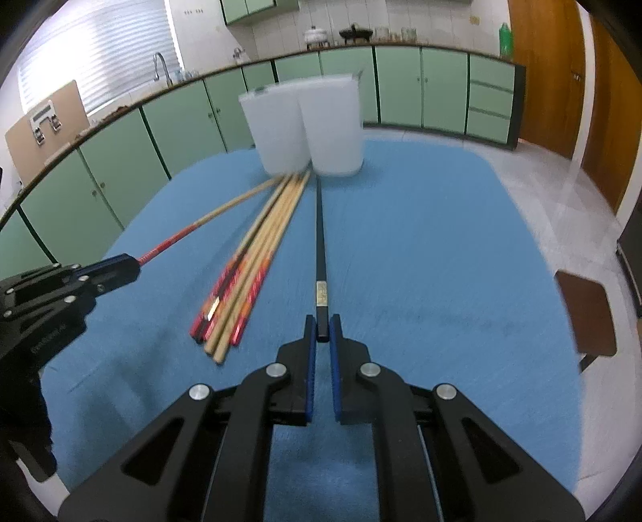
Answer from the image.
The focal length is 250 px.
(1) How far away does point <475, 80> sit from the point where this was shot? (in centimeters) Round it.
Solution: Maybe 115 cm.
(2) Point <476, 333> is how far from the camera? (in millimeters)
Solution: About 142 mm from the camera.
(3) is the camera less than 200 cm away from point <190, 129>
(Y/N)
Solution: Y
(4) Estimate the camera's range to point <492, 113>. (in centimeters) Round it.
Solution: That's 127 cm.
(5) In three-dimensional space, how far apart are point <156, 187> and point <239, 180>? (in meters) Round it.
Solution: About 1.23 m apart.
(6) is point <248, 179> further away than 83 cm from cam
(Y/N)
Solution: N
